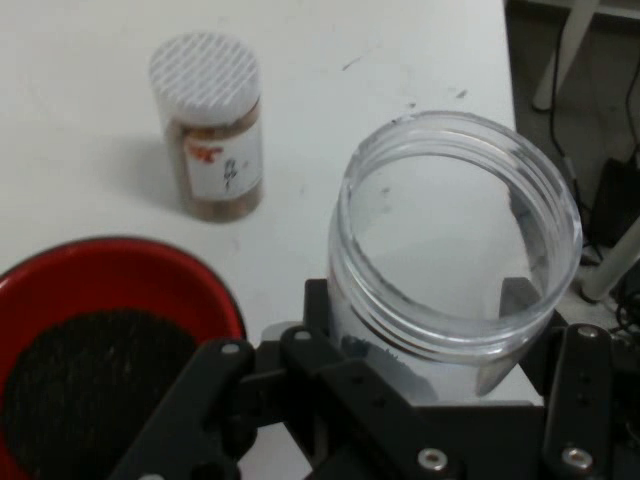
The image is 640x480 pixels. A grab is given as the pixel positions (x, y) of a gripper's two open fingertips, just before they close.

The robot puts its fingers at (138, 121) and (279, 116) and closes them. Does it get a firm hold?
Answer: Yes

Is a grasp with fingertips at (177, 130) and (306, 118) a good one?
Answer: No

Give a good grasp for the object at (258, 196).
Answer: [[139, 111], [276, 99]]

